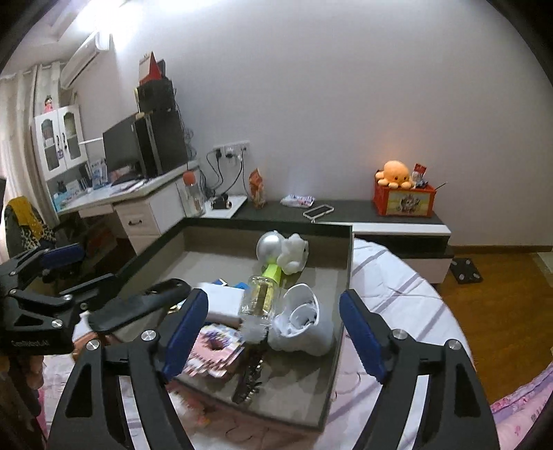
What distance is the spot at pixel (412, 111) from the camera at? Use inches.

32.8

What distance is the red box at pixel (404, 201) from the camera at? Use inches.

36.2

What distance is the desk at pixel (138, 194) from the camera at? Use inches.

33.7

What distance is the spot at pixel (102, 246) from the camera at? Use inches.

68.9

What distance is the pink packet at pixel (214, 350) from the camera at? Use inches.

6.5

